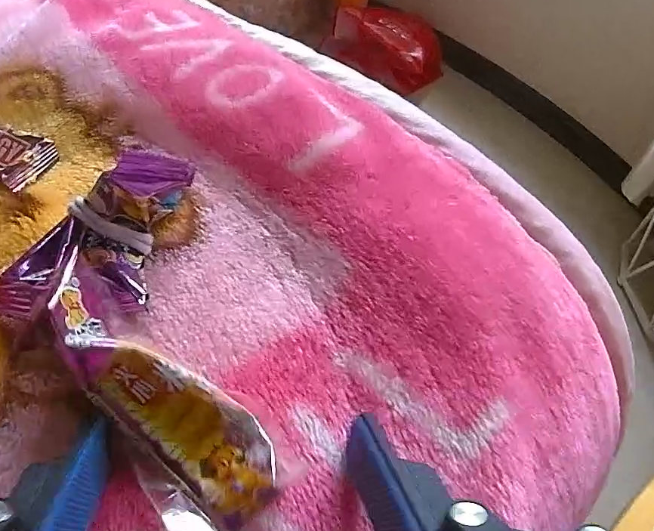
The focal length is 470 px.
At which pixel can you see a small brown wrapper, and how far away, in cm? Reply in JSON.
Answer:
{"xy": [16, 157], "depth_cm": 15.2}

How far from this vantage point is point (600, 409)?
148 mm

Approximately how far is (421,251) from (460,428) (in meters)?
0.061

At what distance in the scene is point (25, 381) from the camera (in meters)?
0.105

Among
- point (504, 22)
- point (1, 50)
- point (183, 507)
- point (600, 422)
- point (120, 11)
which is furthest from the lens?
point (504, 22)

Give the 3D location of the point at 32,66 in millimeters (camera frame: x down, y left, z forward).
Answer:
(-106, 142, 184)

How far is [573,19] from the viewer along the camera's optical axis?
38.47 inches

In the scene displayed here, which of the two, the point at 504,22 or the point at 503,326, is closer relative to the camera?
the point at 503,326

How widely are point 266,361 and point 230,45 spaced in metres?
0.173

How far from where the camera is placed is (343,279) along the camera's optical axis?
0.491 ft

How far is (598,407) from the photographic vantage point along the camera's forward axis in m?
0.147

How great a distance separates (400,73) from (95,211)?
1.194 metres

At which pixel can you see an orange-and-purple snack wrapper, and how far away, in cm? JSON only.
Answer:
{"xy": [181, 413], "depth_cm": 9.9}

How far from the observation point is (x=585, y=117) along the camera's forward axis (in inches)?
44.14

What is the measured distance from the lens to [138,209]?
125 millimetres

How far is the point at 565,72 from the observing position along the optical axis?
1091 mm

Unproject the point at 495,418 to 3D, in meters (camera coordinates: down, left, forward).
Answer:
(0.044, -0.052, 0.127)

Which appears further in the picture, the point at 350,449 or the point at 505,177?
the point at 505,177

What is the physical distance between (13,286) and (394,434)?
11.8cm
